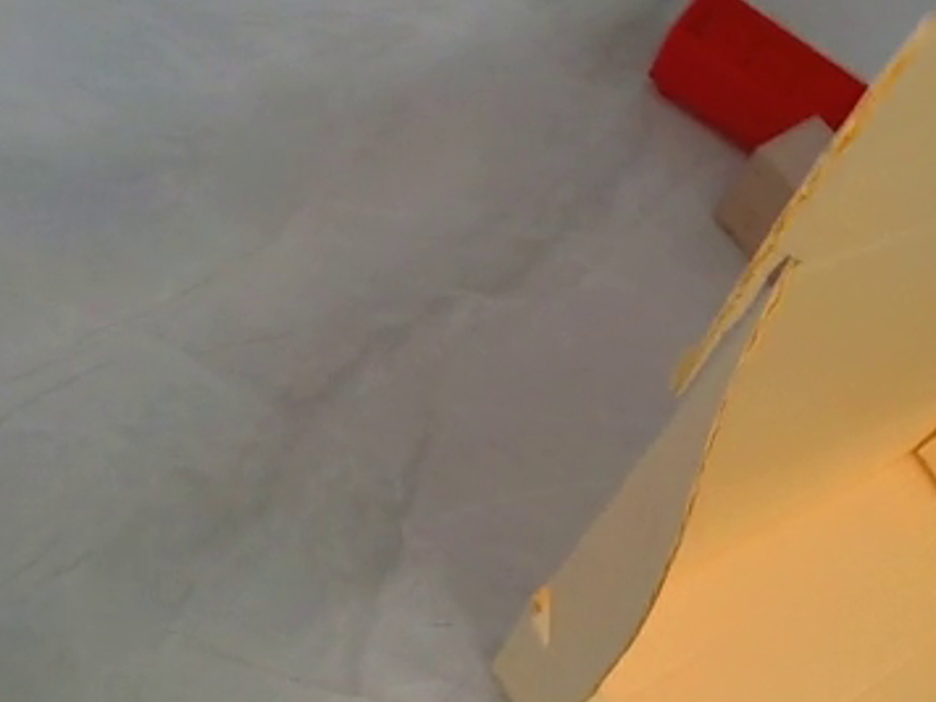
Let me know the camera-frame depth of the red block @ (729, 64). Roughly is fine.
310 millimeters
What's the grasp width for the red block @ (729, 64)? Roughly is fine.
47 millimeters
